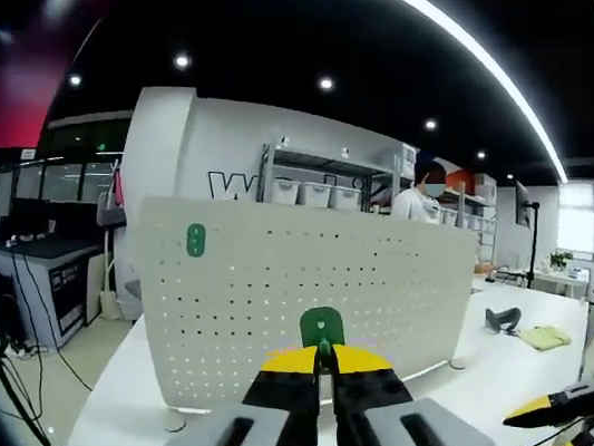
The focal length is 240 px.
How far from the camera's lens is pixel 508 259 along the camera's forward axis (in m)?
3.404

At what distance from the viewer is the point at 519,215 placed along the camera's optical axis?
128.8cm

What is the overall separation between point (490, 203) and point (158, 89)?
587.7cm

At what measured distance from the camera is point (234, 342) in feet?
1.046

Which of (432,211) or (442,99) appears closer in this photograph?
(432,211)

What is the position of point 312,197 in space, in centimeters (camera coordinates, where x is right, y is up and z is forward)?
(15.3, 25.0, 233.5)

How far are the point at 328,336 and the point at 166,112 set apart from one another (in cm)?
284.7

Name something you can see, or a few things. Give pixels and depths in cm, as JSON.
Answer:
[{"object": "green hook", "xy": [322, 327], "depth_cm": 12.7}, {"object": "pegboard", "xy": [292, 298], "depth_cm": 34.3}]

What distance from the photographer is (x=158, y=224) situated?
287 millimetres

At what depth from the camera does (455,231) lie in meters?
0.447

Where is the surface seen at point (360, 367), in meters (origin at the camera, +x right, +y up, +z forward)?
(0.023, -0.054, 0.074)

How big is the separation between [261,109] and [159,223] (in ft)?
9.443

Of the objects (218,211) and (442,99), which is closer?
(218,211)

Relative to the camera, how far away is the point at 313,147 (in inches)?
117.29

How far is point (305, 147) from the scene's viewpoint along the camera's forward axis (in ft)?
9.650

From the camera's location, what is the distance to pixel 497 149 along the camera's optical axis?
317.4 cm

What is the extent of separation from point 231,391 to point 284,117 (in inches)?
119.27

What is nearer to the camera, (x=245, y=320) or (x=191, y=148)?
(x=245, y=320)
